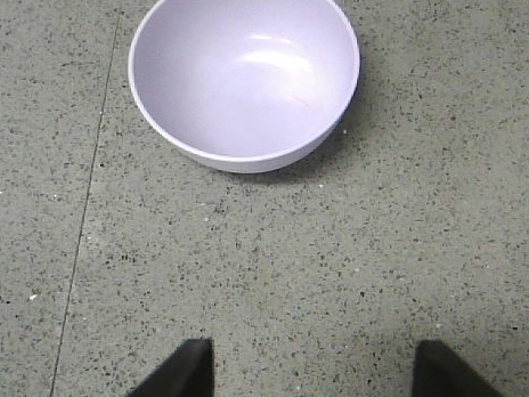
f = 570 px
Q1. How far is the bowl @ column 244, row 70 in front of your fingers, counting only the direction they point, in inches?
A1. Estimated 11.5 inches.

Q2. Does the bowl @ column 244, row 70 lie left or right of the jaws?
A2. It's left for the bowl @ column 244, row 70.

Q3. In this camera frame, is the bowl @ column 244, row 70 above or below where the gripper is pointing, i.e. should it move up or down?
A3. Up, in the image.

